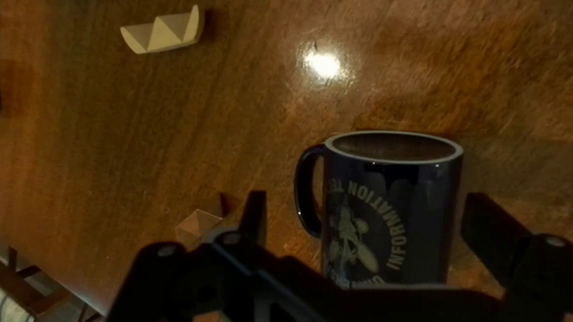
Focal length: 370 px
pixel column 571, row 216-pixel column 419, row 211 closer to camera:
Pixel column 419, row 211.
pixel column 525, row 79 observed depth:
222 millimeters.
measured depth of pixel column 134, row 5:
309 millimeters.
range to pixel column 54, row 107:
376 millimeters.
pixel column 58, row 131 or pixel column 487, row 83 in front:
Pixel column 487, row 83.
